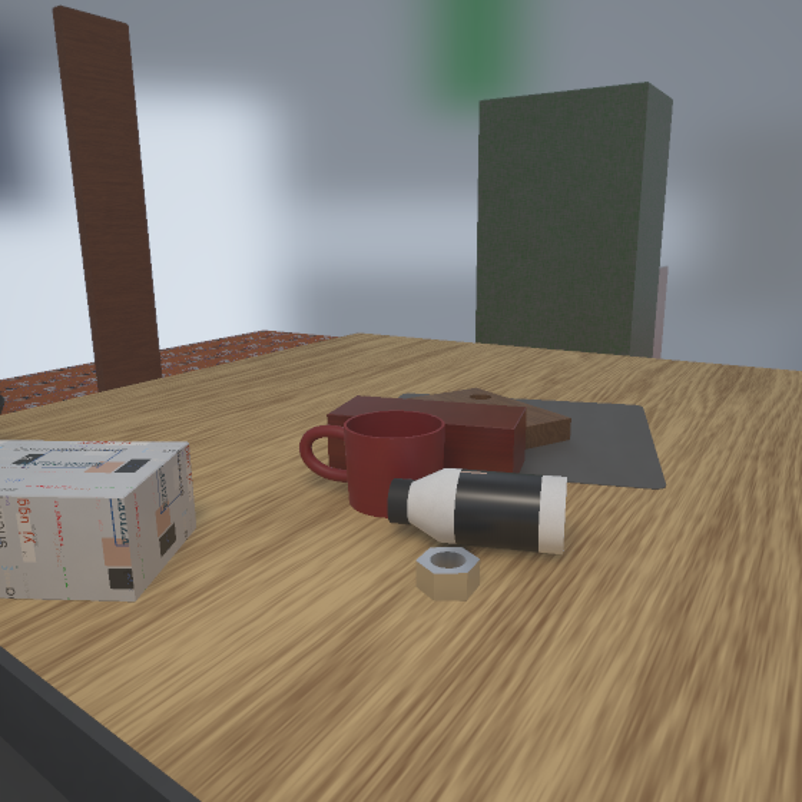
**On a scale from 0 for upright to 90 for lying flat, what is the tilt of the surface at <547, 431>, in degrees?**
0°.

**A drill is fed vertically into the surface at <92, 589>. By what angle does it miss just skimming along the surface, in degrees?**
0°.

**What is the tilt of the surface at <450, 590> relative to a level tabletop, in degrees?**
90°.

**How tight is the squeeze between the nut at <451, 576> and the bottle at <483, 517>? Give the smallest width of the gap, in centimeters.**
1.9 cm.

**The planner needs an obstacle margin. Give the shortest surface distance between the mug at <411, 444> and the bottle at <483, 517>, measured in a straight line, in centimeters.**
1.0 cm.

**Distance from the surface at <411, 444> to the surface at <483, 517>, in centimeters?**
8.2 cm.

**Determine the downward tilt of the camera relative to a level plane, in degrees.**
14°.

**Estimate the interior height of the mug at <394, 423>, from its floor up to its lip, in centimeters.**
5.6 cm.

